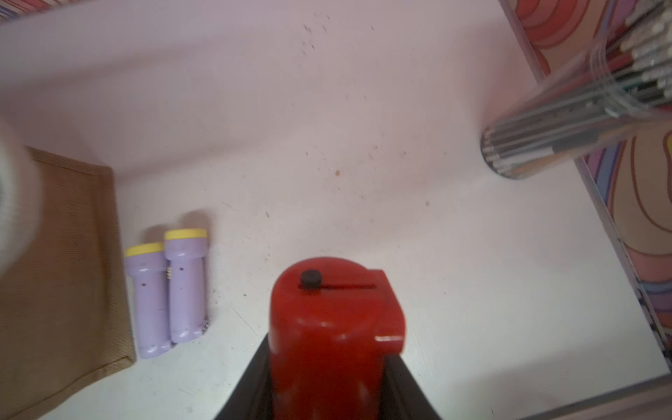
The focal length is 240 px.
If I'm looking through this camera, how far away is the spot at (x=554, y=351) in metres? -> 0.285 m.
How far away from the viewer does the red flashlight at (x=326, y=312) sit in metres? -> 0.065 m.
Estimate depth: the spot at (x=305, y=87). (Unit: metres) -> 0.354 m.
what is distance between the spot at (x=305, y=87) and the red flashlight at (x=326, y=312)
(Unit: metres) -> 0.352 m.
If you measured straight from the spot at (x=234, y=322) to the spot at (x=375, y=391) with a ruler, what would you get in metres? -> 0.277 m.
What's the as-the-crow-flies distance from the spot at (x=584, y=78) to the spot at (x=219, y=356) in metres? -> 0.461 m.
